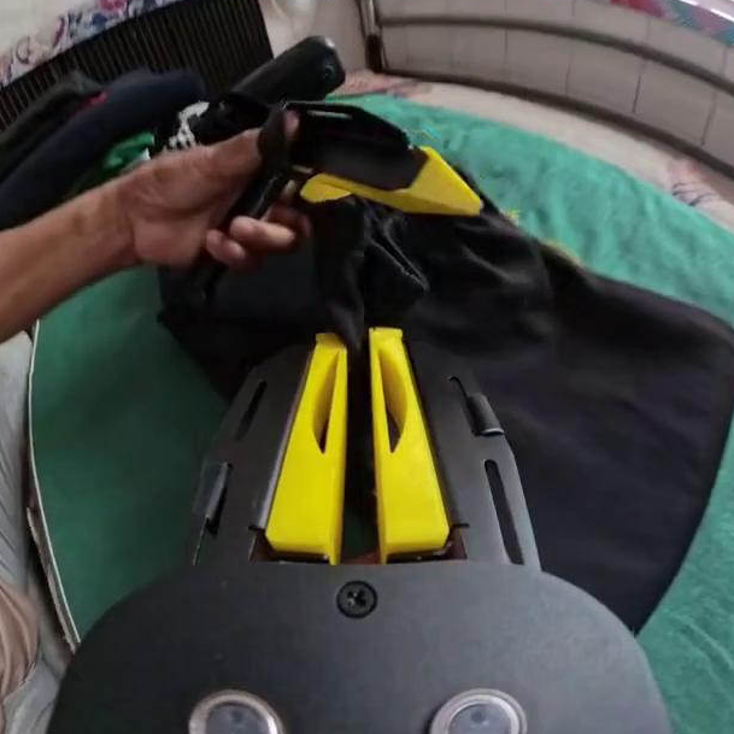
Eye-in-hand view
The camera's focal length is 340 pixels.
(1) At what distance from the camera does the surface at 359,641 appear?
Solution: 0.042 metres
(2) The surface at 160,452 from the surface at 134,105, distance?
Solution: 0.684 metres
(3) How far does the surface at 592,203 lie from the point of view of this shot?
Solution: 0.331 metres
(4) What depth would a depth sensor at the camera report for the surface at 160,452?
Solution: 0.249 metres
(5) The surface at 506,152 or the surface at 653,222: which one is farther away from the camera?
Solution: The surface at 506,152
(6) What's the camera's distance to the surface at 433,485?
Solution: 0.071 metres
